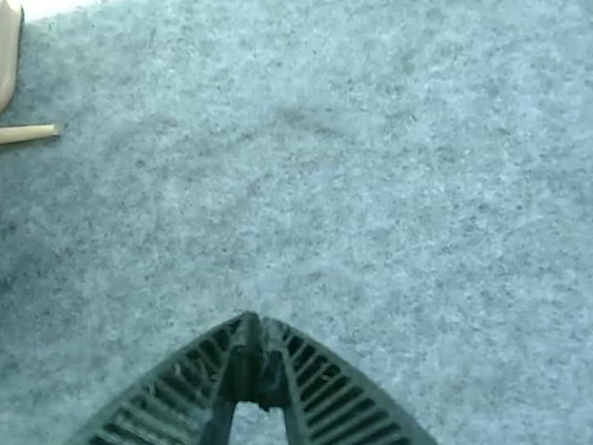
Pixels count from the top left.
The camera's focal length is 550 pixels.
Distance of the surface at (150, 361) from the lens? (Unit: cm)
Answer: 16.5 cm.
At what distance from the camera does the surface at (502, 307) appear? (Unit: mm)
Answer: 167 mm.
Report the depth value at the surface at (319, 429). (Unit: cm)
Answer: 9.1 cm.
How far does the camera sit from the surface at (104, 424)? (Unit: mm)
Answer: 89 mm.
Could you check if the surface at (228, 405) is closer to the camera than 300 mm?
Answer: Yes.
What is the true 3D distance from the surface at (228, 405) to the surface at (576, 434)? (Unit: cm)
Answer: 10.4 cm.
